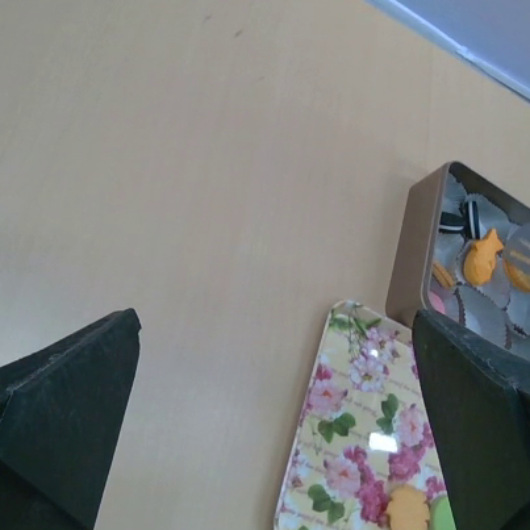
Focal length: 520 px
Which word, left or right, makes 'the green cookie @ (442,525) is not to the ___ of the gripper' true from the camera's view?
left
If you guide a person sharing the camera's view toward the orange shaped cookie @ (480,262) by clock directions, with 12 straight ahead, is it closer to 9 o'clock or 3 o'clock?
3 o'clock
